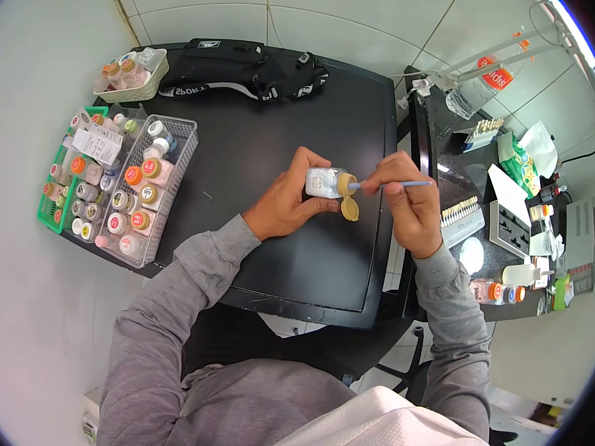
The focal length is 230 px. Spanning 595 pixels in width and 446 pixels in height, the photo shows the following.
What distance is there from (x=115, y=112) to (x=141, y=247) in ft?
1.037

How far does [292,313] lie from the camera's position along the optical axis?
36.6 cm

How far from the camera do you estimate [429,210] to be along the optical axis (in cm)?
22.7

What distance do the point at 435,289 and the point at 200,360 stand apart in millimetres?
493

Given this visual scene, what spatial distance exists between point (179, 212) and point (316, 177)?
0.273 metres

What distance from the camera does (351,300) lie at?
38.4 cm

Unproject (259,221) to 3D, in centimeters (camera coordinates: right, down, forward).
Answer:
(-5.2, -0.2, 31.4)

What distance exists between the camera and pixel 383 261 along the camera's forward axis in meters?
0.401

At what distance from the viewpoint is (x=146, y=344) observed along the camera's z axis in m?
0.217

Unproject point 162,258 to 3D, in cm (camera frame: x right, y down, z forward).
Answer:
(-24.7, 6.9, 36.6)

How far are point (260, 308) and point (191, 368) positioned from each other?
0.950ft

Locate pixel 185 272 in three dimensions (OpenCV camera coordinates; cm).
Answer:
(-15.9, 7.2, 29.3)

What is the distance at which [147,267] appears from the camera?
1.124 ft

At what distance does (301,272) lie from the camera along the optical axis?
380mm

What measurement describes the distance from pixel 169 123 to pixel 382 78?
527 millimetres

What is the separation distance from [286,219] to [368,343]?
421 mm

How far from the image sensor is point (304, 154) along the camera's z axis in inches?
11.40

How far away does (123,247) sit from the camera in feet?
0.907
